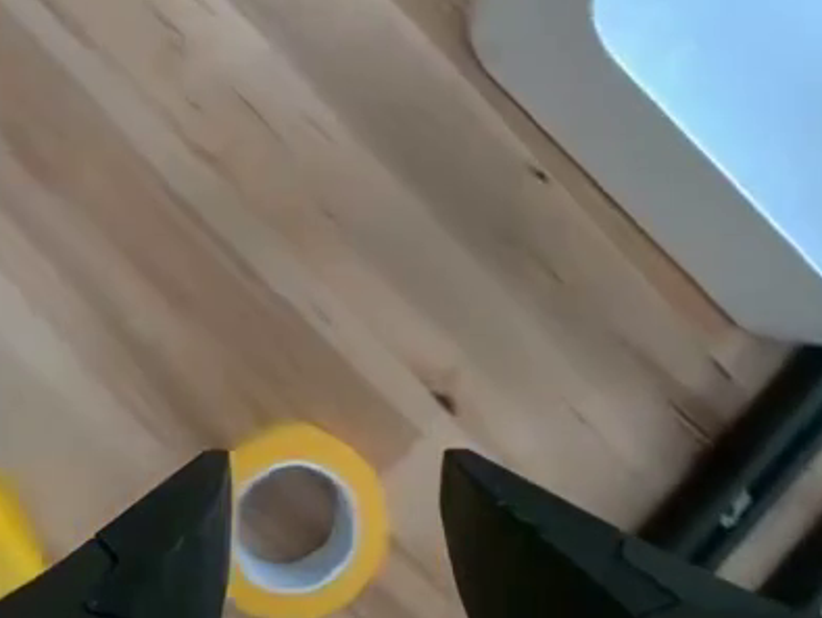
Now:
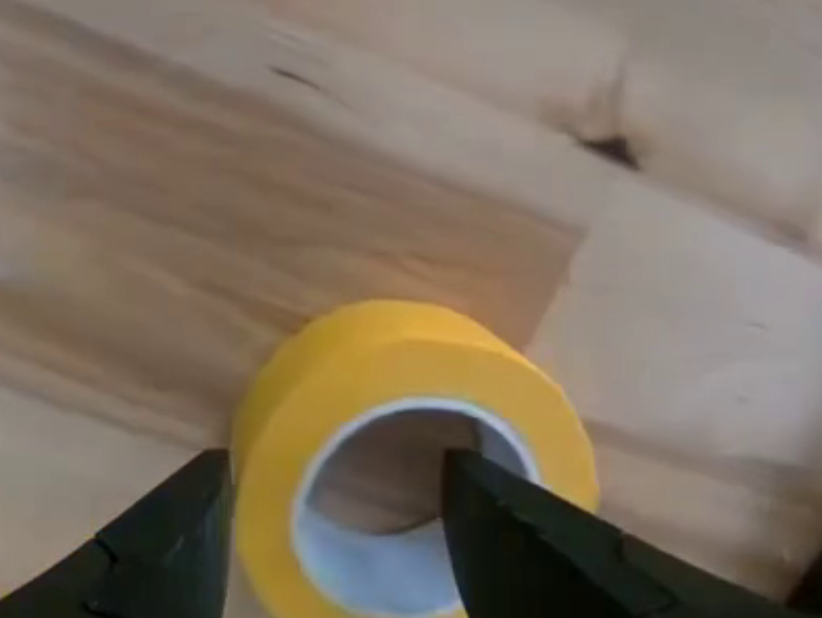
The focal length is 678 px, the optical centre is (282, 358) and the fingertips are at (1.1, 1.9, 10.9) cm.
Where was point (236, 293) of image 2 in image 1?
[247, 395]
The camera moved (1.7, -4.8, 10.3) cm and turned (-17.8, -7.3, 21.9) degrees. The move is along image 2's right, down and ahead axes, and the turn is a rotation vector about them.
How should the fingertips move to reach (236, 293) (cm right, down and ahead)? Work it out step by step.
Match in image 1: (247, 395)
Lens distortion: small
With the camera's turn undone = (247, 395) rotated by (17.8, 7.3, -21.9) degrees = (308, 179)
Disparity in y = 179 − 293 = -114 px
Pixels from centre = 179 − 358 = -179 px
Depth = (focal length × move down − pixels from centre × move ahead) ÷ disparity = (678 × (-4.8) − (-179) × 10.3) ÷ (-114) = (-3254.4 − (-1843.7)) ÷ (-114) = -1410.7 ÷ (-114) = 12.4 cm
Right of the camera = (x − centre x) × depth ÷ focal length = (236 − 282) × 12.4 ÷ 678 = -0.8 cm
Down from the camera = (y − centre y) × depth ÷ focal length = (293 − 358) × 12.4 ÷ 678 = -1.2 cm
Offset = (right, down, depth) − fingertips = (-0.8, -1.2, 12.4) − (1.1, 1.9, 10.9) = (-1.9, -3.1, 1.5) cm
Is that point where the fingertips would close? no
